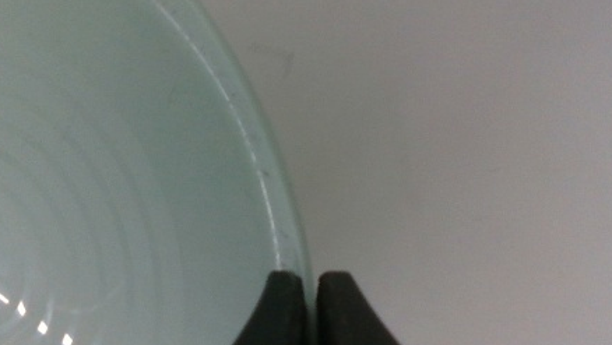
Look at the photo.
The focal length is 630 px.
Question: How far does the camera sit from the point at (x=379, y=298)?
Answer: The camera is 0.205 m from the point at (x=379, y=298).

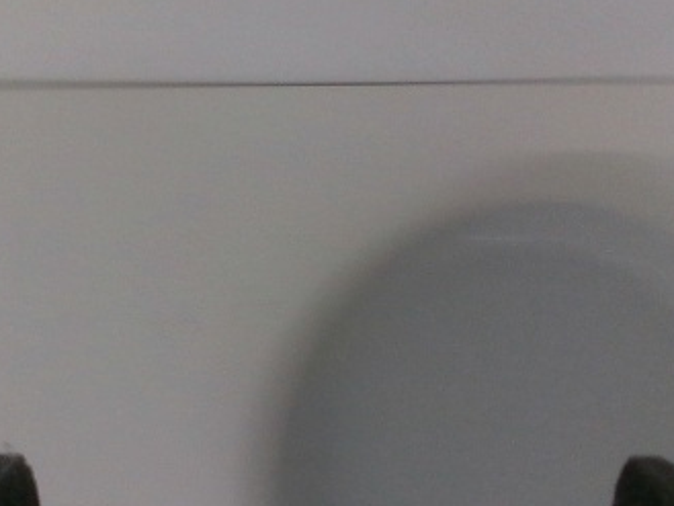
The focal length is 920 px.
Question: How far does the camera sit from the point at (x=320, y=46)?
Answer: The camera is 0.344 m from the point at (x=320, y=46).

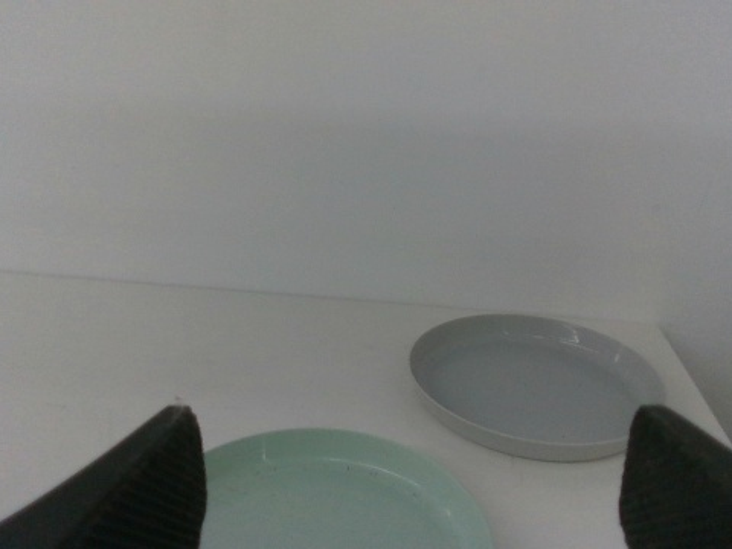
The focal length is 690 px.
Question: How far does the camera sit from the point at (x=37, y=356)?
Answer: The camera is 0.539 m from the point at (x=37, y=356).

